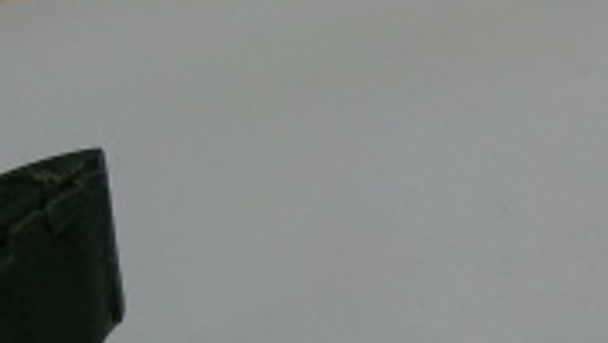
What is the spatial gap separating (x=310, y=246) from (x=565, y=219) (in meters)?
0.09

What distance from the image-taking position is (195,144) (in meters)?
0.29

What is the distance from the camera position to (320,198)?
264mm

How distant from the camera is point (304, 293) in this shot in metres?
0.23

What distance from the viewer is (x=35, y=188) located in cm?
8.2

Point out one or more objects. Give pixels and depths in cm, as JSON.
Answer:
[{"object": "bare white worktop", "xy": [419, 89], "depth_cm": 31.3}]

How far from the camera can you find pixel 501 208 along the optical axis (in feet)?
0.82

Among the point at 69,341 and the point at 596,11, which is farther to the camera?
the point at 596,11

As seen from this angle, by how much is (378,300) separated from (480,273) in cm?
3.4

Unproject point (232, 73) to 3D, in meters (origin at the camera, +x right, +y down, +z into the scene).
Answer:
(-0.030, -0.044, 0.334)

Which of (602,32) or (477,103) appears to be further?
(602,32)

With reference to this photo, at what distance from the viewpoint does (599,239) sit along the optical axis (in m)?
0.23

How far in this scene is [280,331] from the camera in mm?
220

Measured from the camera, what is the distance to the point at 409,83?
1.039 feet

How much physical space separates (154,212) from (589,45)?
209 millimetres

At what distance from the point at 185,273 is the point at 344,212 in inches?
2.23

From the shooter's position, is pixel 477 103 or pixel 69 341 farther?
pixel 477 103

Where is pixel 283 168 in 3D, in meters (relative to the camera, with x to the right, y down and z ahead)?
(-0.007, -0.001, 0.279)
